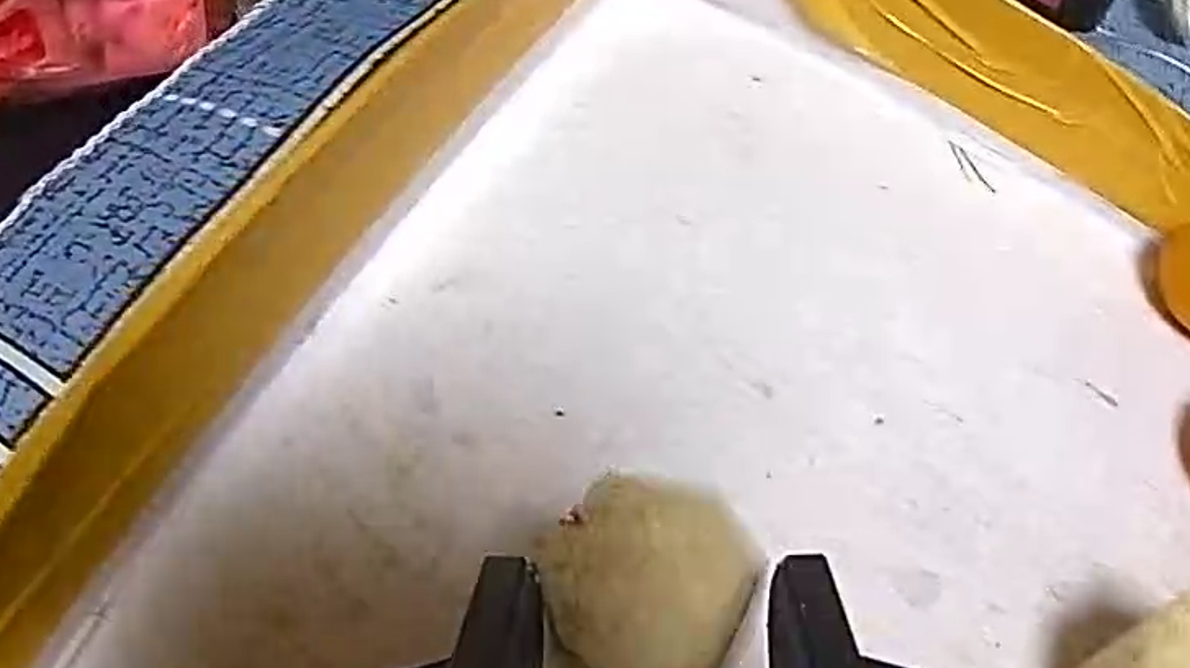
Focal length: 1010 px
How wide is the pale tan fruit, so I know how far to open the claw (cm)?
2.9 centimetres.
Which of the two, the yellow-rimmed white tray or the pale tan fruit, is further from the camera?
The yellow-rimmed white tray.
I want to know how far the yellow-rimmed white tray at (x=1007, y=74) is from the pale tan fruit at (x=650, y=590). Report lengths in cm.
18.4 centimetres.
